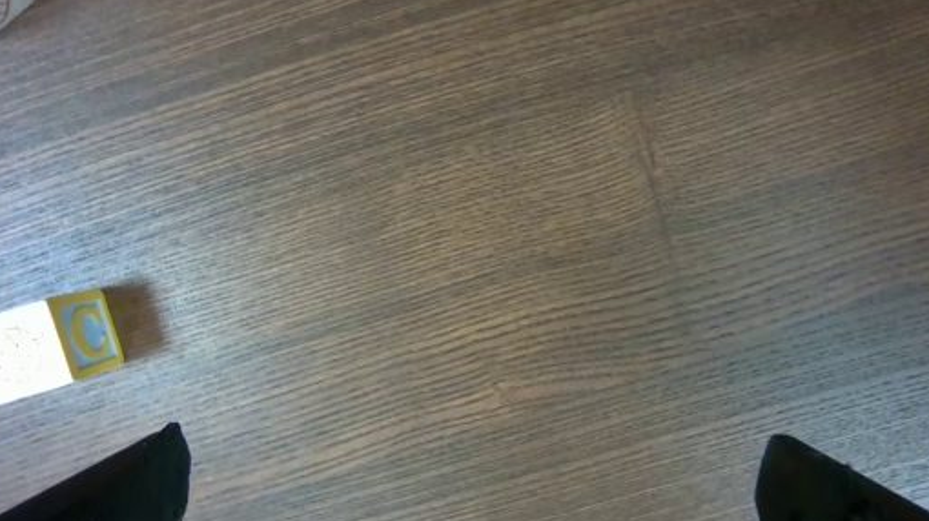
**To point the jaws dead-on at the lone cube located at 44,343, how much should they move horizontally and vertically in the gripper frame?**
left: 14.3 centimeters, then down: 3.9 centimeters

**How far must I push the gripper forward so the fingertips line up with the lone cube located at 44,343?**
about 9.0 centimeters

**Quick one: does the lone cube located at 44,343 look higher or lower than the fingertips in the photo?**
higher

